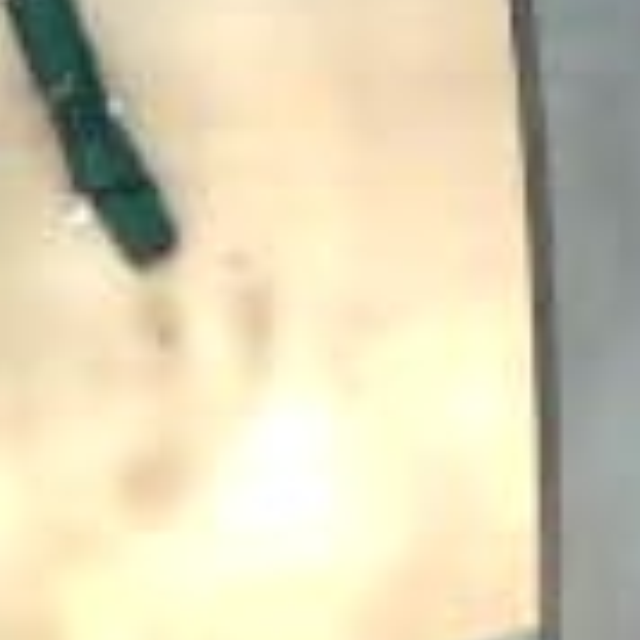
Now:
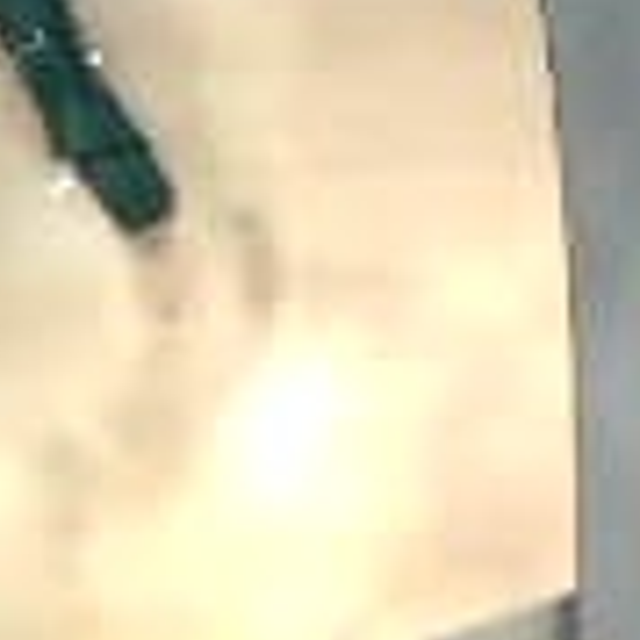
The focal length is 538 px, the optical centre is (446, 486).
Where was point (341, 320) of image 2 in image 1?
[324, 357]
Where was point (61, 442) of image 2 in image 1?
[57, 454]
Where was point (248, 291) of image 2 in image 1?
[243, 330]
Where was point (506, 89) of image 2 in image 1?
[488, 155]
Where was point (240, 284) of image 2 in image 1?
[237, 323]
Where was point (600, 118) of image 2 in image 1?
[593, 188]
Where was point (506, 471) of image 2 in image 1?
[475, 509]
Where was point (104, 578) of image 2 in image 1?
[85, 583]
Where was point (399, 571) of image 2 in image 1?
[367, 600]
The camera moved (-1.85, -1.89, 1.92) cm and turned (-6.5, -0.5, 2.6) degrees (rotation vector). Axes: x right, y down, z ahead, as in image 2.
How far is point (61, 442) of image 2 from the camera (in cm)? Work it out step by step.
Same point in image 1: (57, 454)
Lens distortion: too large to triangulate
Depth by eye ≈ 26.4 cm
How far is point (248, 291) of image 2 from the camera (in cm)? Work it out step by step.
Same point in image 1: (243, 330)
Lens distortion: too large to triangulate
Depth by eye ≈ 28.4 cm
